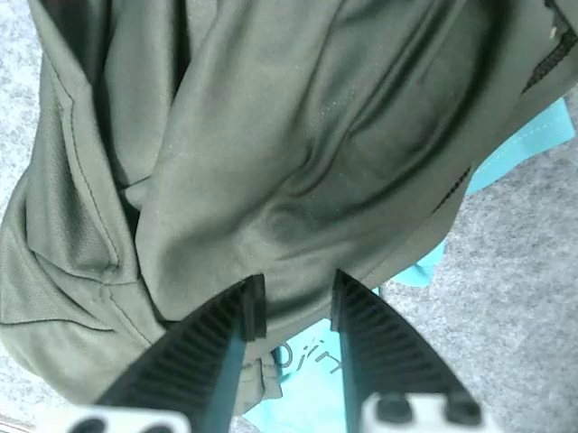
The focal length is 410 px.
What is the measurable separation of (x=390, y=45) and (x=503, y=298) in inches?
5.68

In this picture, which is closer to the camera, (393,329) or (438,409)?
(438,409)

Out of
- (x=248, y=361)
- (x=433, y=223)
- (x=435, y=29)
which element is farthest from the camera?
(x=248, y=361)

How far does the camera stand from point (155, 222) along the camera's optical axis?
0.413 feet

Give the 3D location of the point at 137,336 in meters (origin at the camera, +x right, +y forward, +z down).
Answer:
(-0.055, 0.151, 0.044)

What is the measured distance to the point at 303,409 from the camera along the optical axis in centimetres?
20.5

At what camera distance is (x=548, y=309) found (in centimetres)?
20.3

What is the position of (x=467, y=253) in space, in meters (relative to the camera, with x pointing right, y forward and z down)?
(0.084, 0.191, 0.017)

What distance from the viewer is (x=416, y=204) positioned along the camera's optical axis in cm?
13.2

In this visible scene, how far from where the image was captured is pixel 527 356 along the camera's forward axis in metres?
0.21

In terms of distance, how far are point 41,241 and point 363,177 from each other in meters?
0.12

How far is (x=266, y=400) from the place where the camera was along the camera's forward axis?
0.662 ft

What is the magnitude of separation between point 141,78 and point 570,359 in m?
0.24

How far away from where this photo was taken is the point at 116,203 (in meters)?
0.13

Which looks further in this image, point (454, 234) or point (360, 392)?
point (454, 234)

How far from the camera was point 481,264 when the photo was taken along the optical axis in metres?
0.19

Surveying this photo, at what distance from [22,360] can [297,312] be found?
0.453ft

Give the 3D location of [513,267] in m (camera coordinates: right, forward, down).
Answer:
(0.107, 0.194, 0.024)

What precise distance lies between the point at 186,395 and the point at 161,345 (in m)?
0.02

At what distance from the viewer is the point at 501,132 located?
15.7 cm

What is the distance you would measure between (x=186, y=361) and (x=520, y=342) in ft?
0.62

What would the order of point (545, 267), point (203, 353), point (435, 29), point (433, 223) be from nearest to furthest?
point (203, 353) < point (435, 29) < point (433, 223) < point (545, 267)

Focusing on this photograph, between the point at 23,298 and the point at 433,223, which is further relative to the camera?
the point at 23,298
